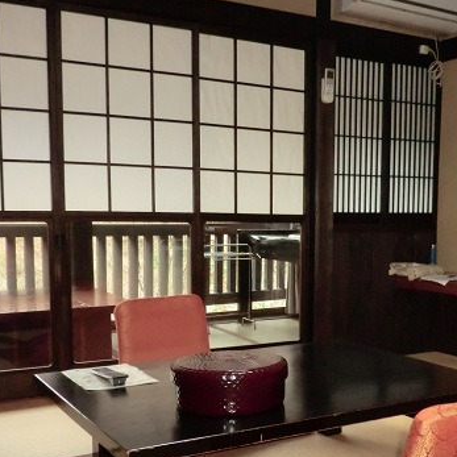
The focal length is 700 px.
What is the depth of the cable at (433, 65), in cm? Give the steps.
Edge pixels: (428, 44), (436, 86)
Physical size ~ 25.1 cm
Size in pixels = sqrt((436 - 428)**2 + (86 - 44)**2) = 43 px
Distance from the camera = focal length * physical size / size in pixels = 700 * 25.1 / 43 = 408.6 cm
